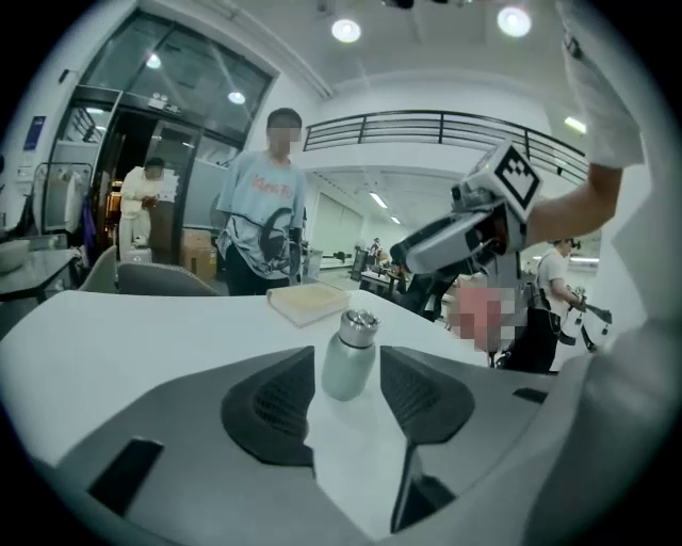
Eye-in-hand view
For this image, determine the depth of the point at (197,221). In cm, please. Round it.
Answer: 230cm
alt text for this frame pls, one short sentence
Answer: Fisheye view of a gripper around a small bottle on a white table, with people standing in the room behind.
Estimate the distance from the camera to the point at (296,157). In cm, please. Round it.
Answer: 330cm
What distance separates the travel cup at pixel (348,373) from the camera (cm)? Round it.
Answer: 20cm
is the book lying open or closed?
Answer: closed, lying flat
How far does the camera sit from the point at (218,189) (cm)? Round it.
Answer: 244cm
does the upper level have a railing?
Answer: Yes, there's a dark railing along the upper level.
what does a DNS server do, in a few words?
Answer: translates domain names to IP addresses
